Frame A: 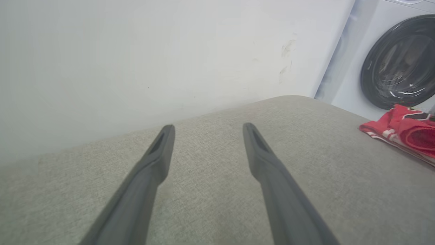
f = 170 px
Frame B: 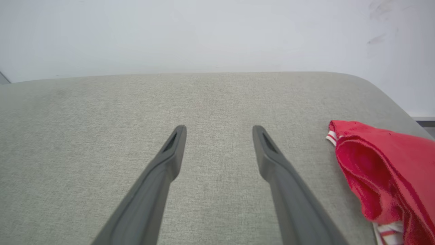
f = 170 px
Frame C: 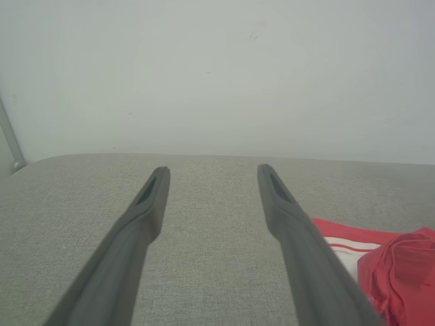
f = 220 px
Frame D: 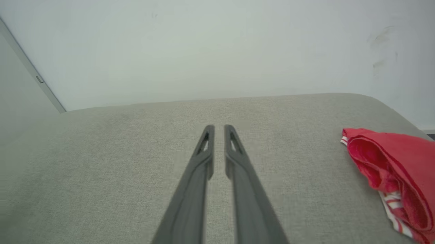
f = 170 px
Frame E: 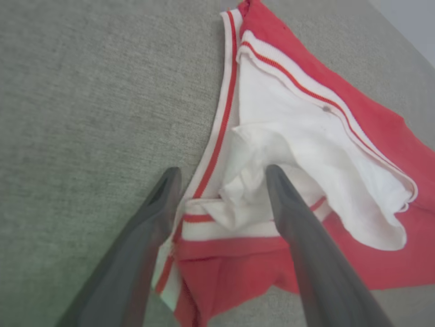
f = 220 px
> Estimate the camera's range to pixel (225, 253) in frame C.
about 26.8 cm
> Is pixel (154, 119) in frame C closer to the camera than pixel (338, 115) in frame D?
nope
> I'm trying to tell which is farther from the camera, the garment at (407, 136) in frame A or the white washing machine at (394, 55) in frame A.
the white washing machine
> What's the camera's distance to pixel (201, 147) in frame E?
about 12.6 cm
